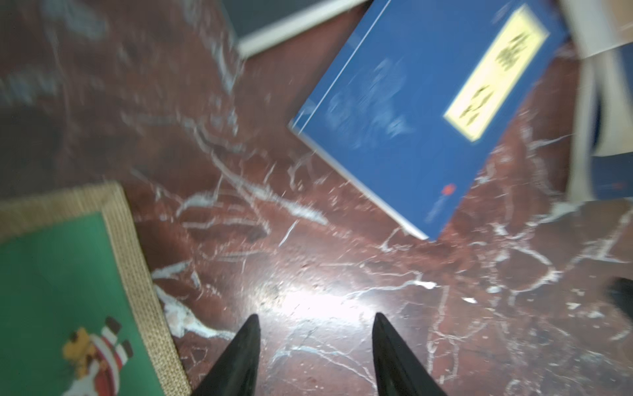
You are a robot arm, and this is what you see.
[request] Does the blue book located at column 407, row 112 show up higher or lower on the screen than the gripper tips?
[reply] Higher.
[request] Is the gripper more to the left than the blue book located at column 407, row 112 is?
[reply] Yes.
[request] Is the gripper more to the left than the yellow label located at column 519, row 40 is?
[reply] Yes.
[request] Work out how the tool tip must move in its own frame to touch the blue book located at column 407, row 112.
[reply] Right: 66 mm, then up: 67 mm, then forward: 106 mm.
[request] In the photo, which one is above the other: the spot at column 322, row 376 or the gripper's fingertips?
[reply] The gripper's fingertips.
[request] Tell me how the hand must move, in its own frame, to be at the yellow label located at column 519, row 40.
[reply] Right: 156 mm, then up: 112 mm, then forward: 139 mm.
